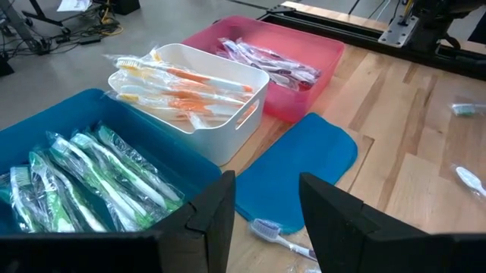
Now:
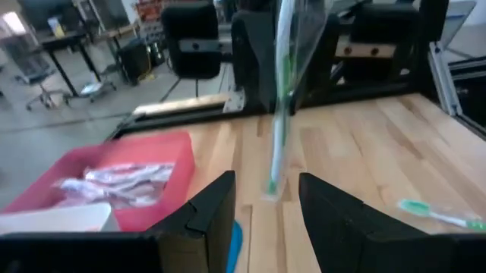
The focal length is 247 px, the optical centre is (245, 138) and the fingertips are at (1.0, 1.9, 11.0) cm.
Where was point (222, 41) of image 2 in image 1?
out of view
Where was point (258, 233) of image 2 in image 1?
[371, 162]
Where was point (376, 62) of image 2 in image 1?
out of view
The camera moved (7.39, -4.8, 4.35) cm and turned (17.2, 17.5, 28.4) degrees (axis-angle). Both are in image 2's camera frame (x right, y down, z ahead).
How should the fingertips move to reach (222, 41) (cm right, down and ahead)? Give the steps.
Match in image 1: out of view, so can't triangulate
Estimated depth ≈ 19.5 cm
Right of the camera = (x − centre x) × depth ÷ focal length = (222 − 245) × 19.5 ÷ 247 = -1.8 cm
Down from the camera = (y − centre y) × depth ÷ focal length = (41 − 138) × 19.5 ÷ 247 = -7.7 cm
Offset = (right, down, depth) − fingertips = (-1.8, -7.7, 19.5) − (1.0, 1.9, 11.0) = (-2.8, -9.6, 8.5) cm
Between the fingers? no
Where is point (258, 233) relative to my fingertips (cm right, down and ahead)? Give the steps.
Match in image 1: (371, 162)
Lens distortion: small
Corrected for the turn = (371, 162) rotated by (-17.2, -17.5, -28.4) degrees = (306, 189)
Disparity in x = 306 − 258 = 48 px
Pixels from centre = 306 − 245 = 61 px
Depth = (focal length × move right − pixels from centre × move ahead) ÷ disparity = (247 × 7.39 − 61 × 4.35) ÷ 48 = (1825.33 − 265.35) ÷ 48 = 1559.98 ÷ 48 = 32.5 cm
Right of the camera = (x − centre x) × depth ÷ focal length = (258 − 245) × 32.5 ÷ 247 = 1.7 cm
Down from the camera = (y − centre y) × depth ÷ focal length = (233 − 138) × 32.5 ÷ 247 = 12.5 cm
Offset = (right, down, depth) − fingertips = (1.7, 12.5, 32.5) − (1.0, 1.9, 11.0) = (0.7, 10.6, 21.5) cm
Between the fingers? no
